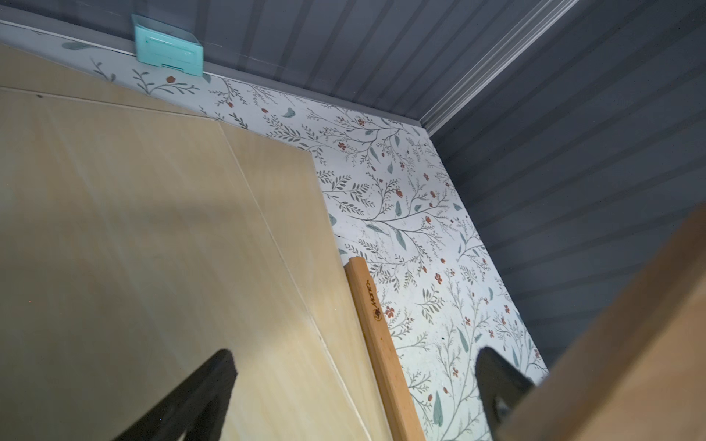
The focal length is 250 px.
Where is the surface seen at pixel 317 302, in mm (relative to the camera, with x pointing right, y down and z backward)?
(-30, 65, -208)

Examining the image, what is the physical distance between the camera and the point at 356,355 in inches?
8.04

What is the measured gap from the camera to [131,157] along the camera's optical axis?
17.1cm

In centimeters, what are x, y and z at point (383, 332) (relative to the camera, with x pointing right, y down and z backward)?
(2.8, 9.6, -22.5)

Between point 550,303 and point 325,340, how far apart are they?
1.737ft

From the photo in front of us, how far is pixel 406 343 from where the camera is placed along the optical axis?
0.314m

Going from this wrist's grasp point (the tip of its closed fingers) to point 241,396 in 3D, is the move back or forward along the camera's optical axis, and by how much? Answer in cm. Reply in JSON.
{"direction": "forward", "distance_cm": 4.7}

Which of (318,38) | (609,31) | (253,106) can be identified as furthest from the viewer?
(609,31)

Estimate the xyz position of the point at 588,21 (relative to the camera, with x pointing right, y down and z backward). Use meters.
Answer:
(0.410, -0.325, -0.431)

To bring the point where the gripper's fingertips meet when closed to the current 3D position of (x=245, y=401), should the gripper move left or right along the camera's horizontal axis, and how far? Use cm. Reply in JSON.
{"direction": "left", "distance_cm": 6.1}

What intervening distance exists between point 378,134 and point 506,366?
17.60 inches

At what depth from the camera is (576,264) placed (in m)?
0.467

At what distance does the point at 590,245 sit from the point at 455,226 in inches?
9.19

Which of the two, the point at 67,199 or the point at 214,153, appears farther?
the point at 214,153

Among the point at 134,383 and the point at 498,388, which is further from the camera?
the point at 134,383

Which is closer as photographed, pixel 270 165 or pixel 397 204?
pixel 270 165

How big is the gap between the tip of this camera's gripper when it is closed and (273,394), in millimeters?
90

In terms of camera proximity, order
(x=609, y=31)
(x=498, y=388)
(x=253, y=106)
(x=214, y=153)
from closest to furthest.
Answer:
(x=498, y=388)
(x=214, y=153)
(x=253, y=106)
(x=609, y=31)

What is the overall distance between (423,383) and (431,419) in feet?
0.114

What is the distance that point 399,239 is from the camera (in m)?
0.390

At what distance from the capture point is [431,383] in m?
0.310

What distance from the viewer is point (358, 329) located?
219 mm

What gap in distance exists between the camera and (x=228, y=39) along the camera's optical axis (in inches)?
12.72

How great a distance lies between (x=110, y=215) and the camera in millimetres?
146

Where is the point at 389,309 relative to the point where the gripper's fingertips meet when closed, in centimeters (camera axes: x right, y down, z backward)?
(4.8, 5.8, -22.6)

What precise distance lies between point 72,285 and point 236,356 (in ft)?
0.286

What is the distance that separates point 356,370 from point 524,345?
16.76 inches
